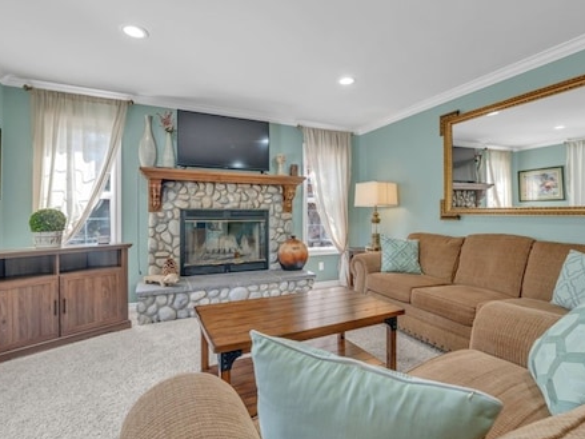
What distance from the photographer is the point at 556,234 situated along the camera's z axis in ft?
8.45

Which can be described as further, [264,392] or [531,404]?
[531,404]

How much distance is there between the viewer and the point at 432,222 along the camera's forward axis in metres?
3.65

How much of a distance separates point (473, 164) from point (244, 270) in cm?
293

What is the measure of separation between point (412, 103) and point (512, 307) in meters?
2.85

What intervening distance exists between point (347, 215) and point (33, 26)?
381cm

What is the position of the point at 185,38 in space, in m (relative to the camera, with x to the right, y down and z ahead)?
(-0.79, -1.36, 2.38)

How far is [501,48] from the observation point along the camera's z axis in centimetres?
246

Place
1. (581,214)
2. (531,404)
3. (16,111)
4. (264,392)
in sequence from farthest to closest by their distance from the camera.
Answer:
(16,111)
(581,214)
(531,404)
(264,392)

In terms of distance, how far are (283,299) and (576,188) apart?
2440mm

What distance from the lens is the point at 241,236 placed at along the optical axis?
4189mm

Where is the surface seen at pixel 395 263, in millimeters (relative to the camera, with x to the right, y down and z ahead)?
(1072, 456, 3240)

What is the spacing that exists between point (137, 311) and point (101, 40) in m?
2.38

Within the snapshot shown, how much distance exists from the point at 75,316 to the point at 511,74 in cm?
440

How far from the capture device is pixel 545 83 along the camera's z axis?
2.56 meters

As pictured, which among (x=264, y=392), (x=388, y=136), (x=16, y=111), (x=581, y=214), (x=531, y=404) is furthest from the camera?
(x=388, y=136)

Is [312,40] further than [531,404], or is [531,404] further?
[312,40]

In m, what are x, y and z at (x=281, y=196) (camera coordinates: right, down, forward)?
(-0.14, -0.31, 4.33)

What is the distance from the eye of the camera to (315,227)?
4753 mm

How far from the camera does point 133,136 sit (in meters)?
3.62

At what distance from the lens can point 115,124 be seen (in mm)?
3449

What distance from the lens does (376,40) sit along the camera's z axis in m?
2.39

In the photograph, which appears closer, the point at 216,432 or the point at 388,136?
the point at 216,432
